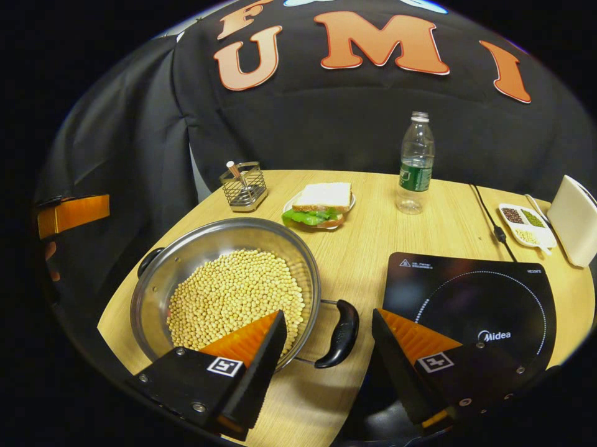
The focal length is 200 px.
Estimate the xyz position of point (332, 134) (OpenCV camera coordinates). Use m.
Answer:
(0.101, -0.330, 0.600)

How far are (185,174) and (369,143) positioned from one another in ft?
2.549

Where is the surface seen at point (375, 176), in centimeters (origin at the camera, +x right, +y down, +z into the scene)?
(21.4, -15.5, 53.7)

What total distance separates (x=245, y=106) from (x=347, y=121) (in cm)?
38.2

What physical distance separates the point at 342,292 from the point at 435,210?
283 mm

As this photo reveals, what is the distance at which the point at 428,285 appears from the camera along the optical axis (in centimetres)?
17.9

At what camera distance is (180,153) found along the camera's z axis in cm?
75.8

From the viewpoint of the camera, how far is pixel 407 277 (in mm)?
197

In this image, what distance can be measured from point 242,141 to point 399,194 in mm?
642

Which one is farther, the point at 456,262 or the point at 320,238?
the point at 320,238

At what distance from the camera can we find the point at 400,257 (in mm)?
227

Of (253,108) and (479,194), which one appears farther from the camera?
(253,108)

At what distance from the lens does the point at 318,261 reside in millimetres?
311

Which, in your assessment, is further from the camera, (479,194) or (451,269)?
(479,194)

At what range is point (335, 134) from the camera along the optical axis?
59.5 centimetres

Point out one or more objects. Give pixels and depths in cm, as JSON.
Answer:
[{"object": "sandwich plate", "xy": [318, 205], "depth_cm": 37.7}, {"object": "table", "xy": [373, 248], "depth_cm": 30.9}, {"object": "induction cooktop", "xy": [472, 298], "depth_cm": 14.6}, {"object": "bottle", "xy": [415, 164], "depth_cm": 30.2}]

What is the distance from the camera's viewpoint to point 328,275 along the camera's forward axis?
282mm

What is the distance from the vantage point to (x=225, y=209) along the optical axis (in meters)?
0.524
